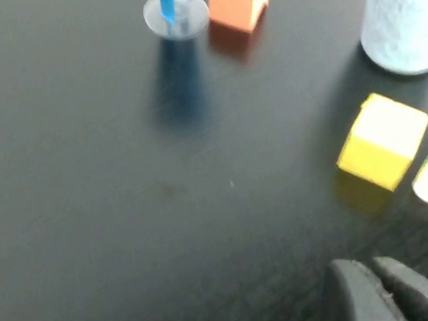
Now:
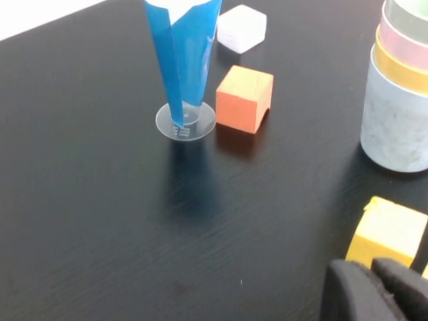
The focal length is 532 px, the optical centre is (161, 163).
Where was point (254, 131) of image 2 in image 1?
[250, 28]
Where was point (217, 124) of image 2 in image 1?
[210, 20]
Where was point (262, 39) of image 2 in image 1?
out of view
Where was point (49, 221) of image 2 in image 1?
[31, 120]
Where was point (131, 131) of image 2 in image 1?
[118, 26]
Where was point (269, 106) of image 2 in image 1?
[267, 1]
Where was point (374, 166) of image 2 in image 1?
[373, 66]
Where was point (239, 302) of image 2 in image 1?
[228, 202]
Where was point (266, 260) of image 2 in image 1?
[257, 161]
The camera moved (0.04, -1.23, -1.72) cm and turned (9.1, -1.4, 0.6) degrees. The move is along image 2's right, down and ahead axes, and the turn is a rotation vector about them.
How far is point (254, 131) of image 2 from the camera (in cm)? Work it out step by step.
Match in image 1: (250, 28)
Lens distortion: small
Without the rotation = (250, 28) rotated by (-9.1, 1.4, -0.6) degrees = (260, 114)
Disparity in y = 114 - 131 = -17 px
Pixels from centre = 114 - 163 = -49 px
Depth = (focal length * move down - pixels from centre * move ahead) / disparity = (532 * (-1.23) - (-49) * (-1.72)) / (-17) = (-654.36 - 84.28) / (-17) = -738.64 / (-17) = 43.4 cm
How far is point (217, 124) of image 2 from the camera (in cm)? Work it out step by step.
Match in image 1: (210, 20)
Lens distortion: small
Without the rotation = (210, 20) rotated by (-9.1, 1.4, -0.6) degrees = (221, 107)
Disparity in y = 107 - 124 = -17 px
Pixels from centre = 107 - 163 = -56 px
Depth = (focal length * move down - pixels from centre * move ahead) / disparity = (532 * (-1.23) - (-56) * (-1.72)) / (-17) = (-654.36 - 96.32) / (-17) = -750.68 / (-17) = 44.2 cm
